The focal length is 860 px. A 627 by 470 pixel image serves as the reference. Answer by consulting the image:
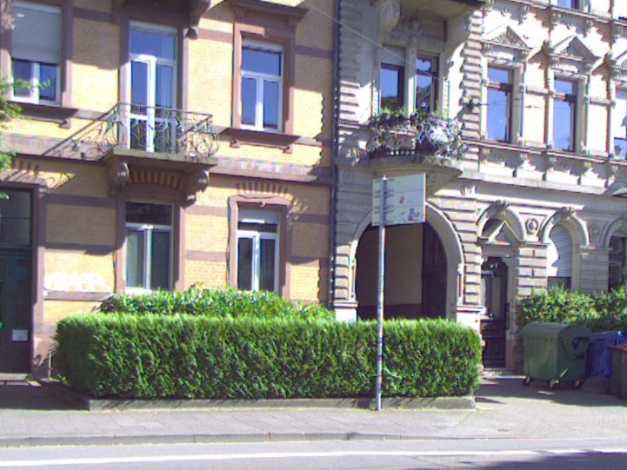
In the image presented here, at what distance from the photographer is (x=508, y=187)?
75.2 feet

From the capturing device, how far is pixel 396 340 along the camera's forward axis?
14.4m

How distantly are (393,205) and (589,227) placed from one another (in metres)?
11.8

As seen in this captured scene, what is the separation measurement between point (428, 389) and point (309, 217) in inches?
264

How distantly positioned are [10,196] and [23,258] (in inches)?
157

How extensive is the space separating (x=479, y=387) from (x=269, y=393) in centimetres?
561

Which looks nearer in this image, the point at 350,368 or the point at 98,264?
the point at 350,368

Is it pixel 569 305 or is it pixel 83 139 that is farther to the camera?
pixel 569 305

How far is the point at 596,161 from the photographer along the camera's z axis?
24.3m

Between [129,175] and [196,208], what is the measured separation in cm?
158

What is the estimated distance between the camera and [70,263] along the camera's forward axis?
699 inches

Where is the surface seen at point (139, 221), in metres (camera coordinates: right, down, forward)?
(-3.79, -0.26, 18.72)

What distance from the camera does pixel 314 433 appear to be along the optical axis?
10.9 m

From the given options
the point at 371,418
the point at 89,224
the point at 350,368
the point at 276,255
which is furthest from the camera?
the point at 276,255

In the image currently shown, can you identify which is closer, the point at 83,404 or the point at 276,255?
the point at 83,404

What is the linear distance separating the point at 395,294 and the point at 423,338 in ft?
33.4

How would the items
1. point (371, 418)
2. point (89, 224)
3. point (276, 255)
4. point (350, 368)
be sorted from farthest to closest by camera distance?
1. point (276, 255)
2. point (89, 224)
3. point (350, 368)
4. point (371, 418)

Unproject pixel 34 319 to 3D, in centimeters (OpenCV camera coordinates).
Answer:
(-570, 165, 1726)

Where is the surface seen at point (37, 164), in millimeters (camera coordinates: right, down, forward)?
(-5611, -1366, 17585)

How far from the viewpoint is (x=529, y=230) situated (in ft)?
76.0

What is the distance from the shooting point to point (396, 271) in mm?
24809

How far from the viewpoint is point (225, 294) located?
17.6m

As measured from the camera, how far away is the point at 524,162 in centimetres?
2319
